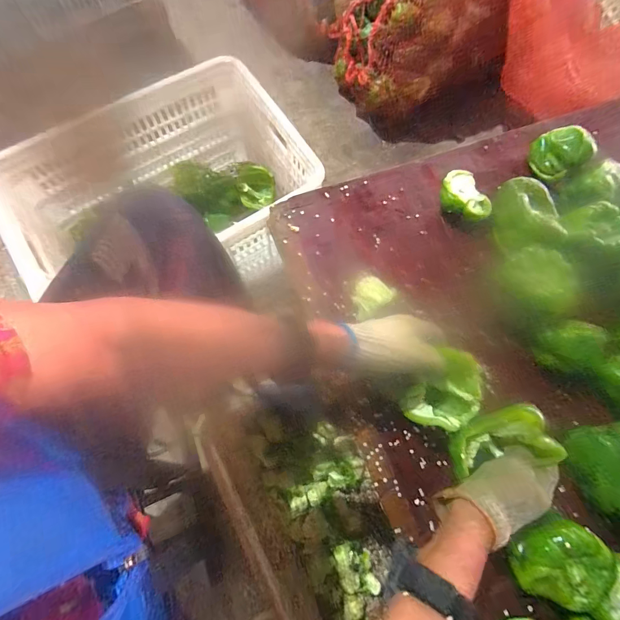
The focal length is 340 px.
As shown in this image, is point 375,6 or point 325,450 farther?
point 375,6

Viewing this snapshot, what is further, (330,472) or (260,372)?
(330,472)

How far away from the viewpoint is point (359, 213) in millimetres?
508

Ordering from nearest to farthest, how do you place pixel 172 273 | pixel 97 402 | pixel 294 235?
1. pixel 97 402
2. pixel 172 273
3. pixel 294 235

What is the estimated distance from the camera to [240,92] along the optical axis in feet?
2.418

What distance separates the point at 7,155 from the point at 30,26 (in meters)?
0.452

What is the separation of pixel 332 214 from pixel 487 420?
331 mm

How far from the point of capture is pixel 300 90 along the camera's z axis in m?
1.013

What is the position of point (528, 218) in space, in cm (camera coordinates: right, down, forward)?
(28.3, -11.9, 44.3)

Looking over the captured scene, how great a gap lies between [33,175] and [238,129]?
432 mm

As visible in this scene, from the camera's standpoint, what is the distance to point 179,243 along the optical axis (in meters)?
0.394

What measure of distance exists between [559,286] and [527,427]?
0.188 m

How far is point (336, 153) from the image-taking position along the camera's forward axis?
94.3 cm

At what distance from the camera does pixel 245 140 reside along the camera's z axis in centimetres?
84.6

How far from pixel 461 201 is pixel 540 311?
0.178m

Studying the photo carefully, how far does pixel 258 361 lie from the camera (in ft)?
1.037

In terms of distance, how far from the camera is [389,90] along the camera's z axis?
888mm

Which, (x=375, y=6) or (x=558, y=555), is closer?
(x=558, y=555)

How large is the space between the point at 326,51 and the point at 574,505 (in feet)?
3.840

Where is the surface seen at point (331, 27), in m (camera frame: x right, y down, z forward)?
(0.060, -0.774, 0.938)

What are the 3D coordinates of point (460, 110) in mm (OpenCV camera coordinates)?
(397, -525, 902)

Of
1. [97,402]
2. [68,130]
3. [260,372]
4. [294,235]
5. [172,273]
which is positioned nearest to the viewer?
[97,402]

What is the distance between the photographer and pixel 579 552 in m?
0.327
